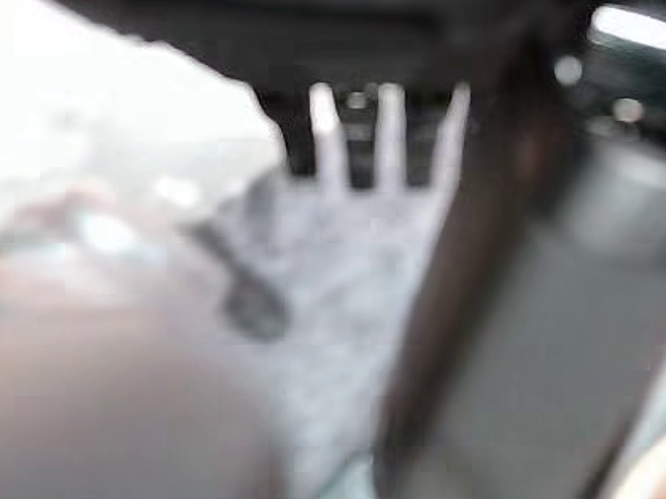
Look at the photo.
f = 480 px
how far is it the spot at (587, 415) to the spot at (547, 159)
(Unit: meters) 0.043 m
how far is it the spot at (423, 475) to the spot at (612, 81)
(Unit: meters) 0.073 m
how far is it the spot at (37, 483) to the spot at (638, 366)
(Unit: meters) 0.149 m
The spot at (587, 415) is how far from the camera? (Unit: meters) 0.070 m
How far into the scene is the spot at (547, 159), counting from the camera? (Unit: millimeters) 50 mm
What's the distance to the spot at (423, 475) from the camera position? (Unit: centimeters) 8.9 cm
